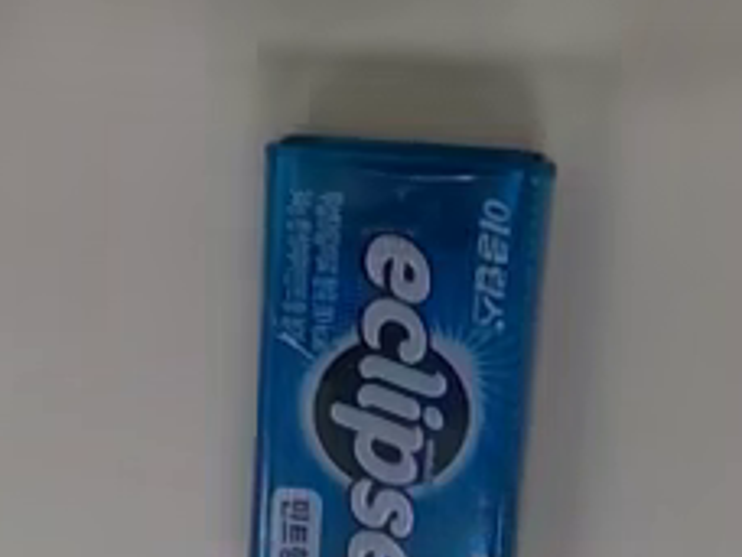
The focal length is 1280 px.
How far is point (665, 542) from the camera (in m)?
0.20
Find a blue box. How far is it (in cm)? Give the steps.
Pixel: (401, 265)
Endpoints: (259, 407), (525, 424)
Size in pixels = sqrt((525 - 259)^2 + (424 - 407)^2) = 267 px
Real size: about 3.7 cm
Distance from the camera = focal length * real size / size in pixels = 1280 * 3.7 / 267 = 17.7 cm
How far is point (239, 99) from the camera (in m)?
0.19
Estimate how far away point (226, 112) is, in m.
0.19
